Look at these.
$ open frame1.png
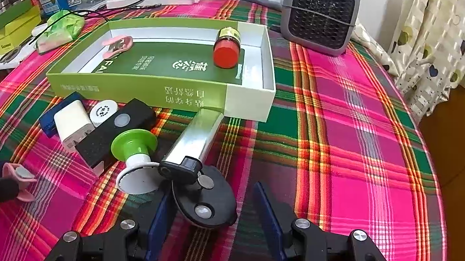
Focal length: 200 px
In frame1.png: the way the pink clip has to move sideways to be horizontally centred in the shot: right.
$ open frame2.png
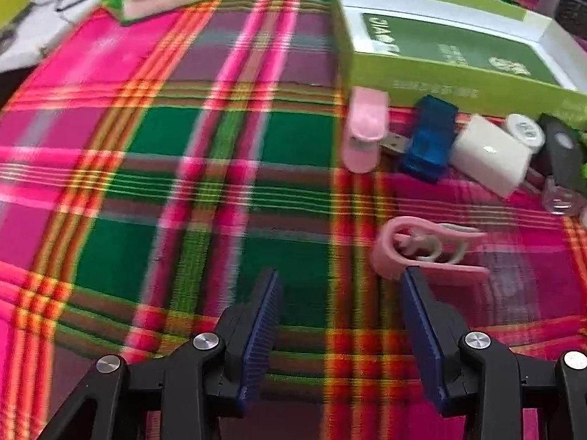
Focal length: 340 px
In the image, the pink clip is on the right.
